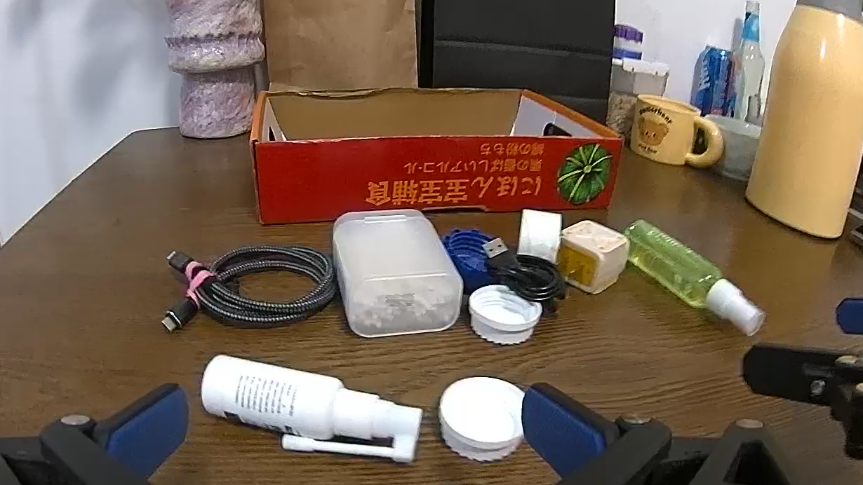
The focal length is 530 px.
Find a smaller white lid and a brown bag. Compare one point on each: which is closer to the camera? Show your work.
Smaller white lid: pixel (504, 314), depth ≈ 28.0 cm
Brown bag: pixel (339, 9), depth ≈ 63.0 cm
Comparison: 28.0 < 63.0
Closer: smaller white lid
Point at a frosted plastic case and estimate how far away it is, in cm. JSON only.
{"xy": [395, 272], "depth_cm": 27.9}
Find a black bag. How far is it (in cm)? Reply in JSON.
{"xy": [521, 2], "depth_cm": 58.6}
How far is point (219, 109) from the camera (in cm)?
64.1
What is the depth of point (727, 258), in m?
0.372
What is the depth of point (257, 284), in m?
0.338
